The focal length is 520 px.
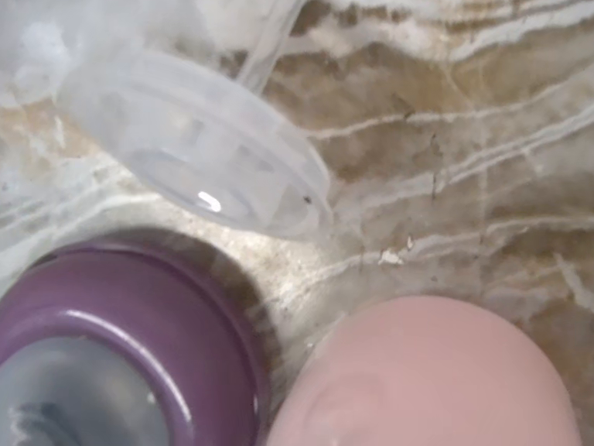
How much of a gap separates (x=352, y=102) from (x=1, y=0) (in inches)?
3.17

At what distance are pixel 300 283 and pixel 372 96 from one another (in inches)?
1.65

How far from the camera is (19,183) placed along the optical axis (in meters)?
0.139

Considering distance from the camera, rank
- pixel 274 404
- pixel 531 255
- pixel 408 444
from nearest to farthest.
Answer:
1. pixel 408 444
2. pixel 531 255
3. pixel 274 404

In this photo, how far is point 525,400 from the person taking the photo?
8.8 cm

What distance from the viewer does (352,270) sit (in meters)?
0.116

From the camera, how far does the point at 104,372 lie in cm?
11.2

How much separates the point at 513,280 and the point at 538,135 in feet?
0.094

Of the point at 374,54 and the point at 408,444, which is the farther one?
the point at 374,54

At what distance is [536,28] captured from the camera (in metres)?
0.094

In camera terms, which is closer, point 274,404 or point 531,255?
point 531,255

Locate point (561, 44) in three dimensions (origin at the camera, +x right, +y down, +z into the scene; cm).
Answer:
(5.1, -3.2, 9.3)

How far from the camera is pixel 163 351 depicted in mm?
112

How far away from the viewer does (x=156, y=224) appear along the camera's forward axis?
12.9cm

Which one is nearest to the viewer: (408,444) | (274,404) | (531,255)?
(408,444)

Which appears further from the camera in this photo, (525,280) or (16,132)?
(16,132)

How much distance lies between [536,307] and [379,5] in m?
0.066

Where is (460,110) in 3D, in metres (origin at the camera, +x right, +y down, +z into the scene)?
(0.033, -0.021, 0.102)

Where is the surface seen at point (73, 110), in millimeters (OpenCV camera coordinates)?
(-48, -23, 130)

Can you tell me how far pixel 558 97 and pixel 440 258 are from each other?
3.8cm

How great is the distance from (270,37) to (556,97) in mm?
59

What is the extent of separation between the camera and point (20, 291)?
125mm

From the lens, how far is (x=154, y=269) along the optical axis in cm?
12.0
